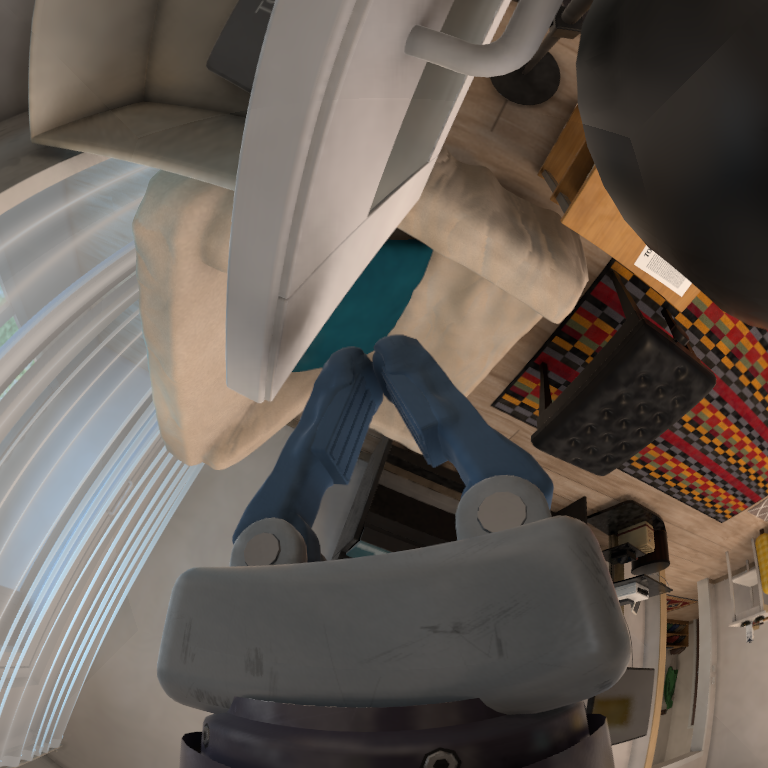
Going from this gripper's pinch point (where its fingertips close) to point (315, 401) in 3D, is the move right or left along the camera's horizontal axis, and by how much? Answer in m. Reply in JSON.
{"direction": "left", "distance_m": 0.018}

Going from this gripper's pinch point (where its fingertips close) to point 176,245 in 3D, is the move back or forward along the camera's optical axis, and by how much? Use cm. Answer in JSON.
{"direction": "forward", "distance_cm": 24.2}

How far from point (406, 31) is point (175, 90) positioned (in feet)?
1.244

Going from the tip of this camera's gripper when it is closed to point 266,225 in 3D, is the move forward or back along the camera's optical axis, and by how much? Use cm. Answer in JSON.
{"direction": "back", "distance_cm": 4.4}

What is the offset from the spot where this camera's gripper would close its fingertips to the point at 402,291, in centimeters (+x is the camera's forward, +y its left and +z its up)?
(74.8, -4.7, 22.0)

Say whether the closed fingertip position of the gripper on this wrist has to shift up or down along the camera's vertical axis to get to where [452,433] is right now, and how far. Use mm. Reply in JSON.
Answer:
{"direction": "down", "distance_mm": 18}

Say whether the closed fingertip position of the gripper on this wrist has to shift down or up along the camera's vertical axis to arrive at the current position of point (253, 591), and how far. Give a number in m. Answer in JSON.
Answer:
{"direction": "down", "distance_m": 0.038}

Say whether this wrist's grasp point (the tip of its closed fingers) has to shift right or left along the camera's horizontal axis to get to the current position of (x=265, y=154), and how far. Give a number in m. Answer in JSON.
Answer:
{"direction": "left", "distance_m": 0.024}

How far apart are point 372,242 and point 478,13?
150mm

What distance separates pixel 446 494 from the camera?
7.692ft

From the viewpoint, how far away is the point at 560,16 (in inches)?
8.44

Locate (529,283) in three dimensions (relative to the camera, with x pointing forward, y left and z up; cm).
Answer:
(64.9, -28.2, 19.5)

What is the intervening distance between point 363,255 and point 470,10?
0.142 m

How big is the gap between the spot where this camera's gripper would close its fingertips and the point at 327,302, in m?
0.046

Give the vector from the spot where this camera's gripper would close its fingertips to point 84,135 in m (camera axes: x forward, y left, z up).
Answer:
(0.056, 0.249, 0.202)

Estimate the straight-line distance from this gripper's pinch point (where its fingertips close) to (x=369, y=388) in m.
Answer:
0.012

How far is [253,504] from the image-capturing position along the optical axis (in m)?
0.082

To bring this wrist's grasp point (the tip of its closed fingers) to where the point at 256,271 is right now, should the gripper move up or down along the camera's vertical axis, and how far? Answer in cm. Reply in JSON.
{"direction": "up", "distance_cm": 2.4}

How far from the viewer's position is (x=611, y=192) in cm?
10.4

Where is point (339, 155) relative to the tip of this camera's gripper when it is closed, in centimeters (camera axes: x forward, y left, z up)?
(-4.7, 0.9, 4.9)
